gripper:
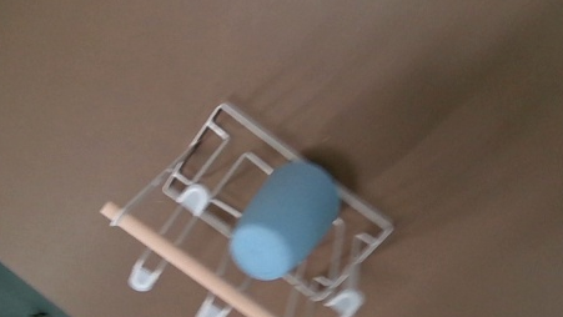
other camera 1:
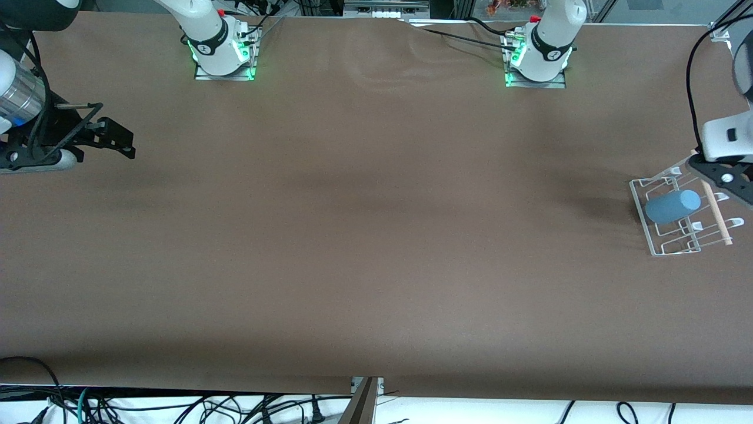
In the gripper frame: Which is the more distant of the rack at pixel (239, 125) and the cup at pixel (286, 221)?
The rack.

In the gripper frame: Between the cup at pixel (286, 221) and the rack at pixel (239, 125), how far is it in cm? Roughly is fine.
17 cm.

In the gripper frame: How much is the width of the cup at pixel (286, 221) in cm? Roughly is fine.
7 cm.

